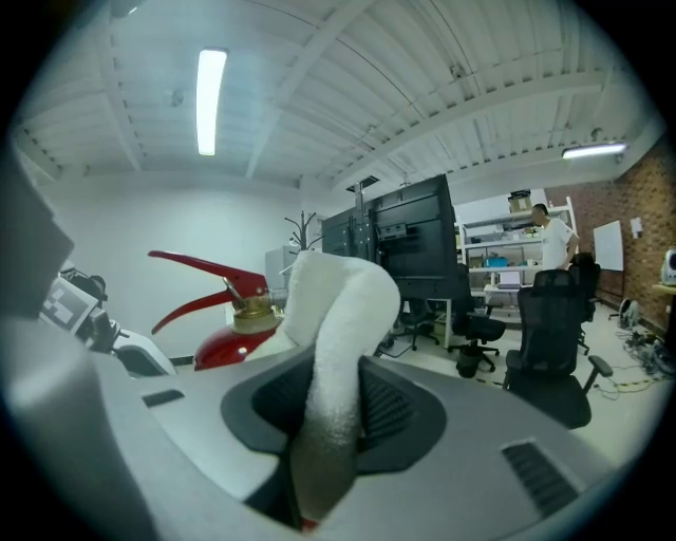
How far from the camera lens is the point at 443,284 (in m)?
0.74

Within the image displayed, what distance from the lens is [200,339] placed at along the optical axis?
1.64 meters

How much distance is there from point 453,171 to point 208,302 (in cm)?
373.0

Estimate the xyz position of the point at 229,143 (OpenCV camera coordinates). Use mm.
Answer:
(-1380, -1630, 1513)

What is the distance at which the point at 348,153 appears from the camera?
211.6 cm

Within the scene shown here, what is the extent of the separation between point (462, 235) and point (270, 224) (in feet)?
10.62

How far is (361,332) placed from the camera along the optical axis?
3.76 inches

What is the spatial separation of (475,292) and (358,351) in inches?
124.64

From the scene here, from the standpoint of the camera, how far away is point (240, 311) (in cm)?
13.2

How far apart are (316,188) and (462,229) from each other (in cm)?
272.6

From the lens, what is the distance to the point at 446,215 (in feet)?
2.39

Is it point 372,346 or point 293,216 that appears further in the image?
point 293,216

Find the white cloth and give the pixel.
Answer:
[340, 306]

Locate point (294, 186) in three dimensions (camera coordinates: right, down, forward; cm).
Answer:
(-75.7, -148.5, 263.9)

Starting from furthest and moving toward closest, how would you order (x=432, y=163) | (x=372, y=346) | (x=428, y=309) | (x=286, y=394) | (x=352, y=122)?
(x=432, y=163)
(x=428, y=309)
(x=352, y=122)
(x=372, y=346)
(x=286, y=394)

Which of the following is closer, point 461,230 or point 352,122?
point 352,122

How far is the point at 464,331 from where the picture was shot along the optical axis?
1.41m

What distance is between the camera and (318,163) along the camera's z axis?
90.91 inches
